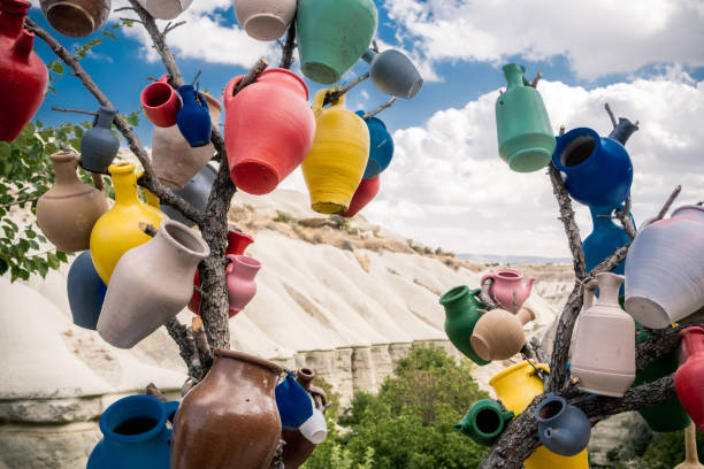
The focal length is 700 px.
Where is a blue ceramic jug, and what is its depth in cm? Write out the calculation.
Pixel: (594, 168)
Endpoints: (563, 136), (625, 199)
Span in the image = √((625 - 563)² + (199 - 136)²) = 88 px
Real span ≈ 21.4 cm
Distance = focal length × real span / span in the image = 700 × 21.4 / 88 = 170.2 cm
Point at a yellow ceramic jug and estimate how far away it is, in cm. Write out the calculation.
Pixel: (335, 155)
Endpoints: (330, 213), (337, 89)
Span in the image = √((337 - 330)² + (213 - 89)²) = 124 px
Real span ≈ 28.1 cm
Distance = focal length × real span / span in the image = 700 × 28.1 / 124 = 158.6 cm
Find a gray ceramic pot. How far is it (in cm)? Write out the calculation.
Pixel: (151, 284)
Endpoints: (107, 341), (191, 230)
Span in the image = √((191 - 107)² + (341 - 230)²) = 139 px
Real span ≈ 25.1 cm
Distance = focal length × real span / span in the image = 700 × 25.1 / 139 = 126.4 cm
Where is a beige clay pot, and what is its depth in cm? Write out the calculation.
Pixel: (69, 207)
Endpoints: (67, 152), (70, 252)
Span in the image = √((70 - 67)² + (252 - 152)²) = 100 px
Real span ≈ 20.4 cm
Distance = focal length × real span / span in the image = 700 × 20.4 / 100 = 142.8 cm
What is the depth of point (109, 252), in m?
1.332
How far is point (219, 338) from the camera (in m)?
1.487
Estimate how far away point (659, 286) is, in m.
1.347
